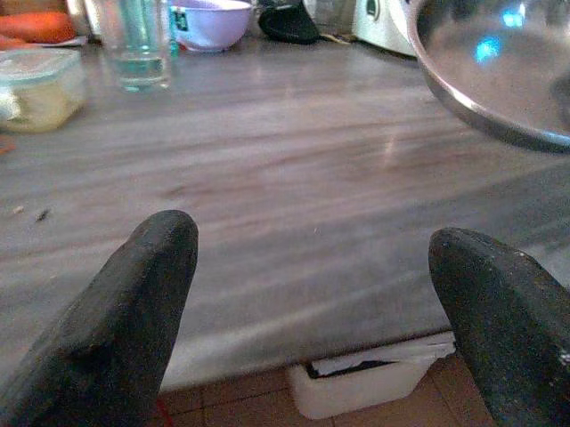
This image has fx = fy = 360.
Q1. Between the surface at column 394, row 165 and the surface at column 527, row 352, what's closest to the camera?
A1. the surface at column 527, row 352

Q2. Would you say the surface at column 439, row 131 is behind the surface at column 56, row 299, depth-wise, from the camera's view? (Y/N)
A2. Y

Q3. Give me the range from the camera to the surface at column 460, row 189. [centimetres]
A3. 24.3 centimeters

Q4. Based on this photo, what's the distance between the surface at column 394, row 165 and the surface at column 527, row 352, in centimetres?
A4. 21.3 centimeters

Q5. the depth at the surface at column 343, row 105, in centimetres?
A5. 37.1 centimeters

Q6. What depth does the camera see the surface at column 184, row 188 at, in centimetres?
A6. 22.9 centimeters

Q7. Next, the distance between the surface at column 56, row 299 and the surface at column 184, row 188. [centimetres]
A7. 9.9 centimeters

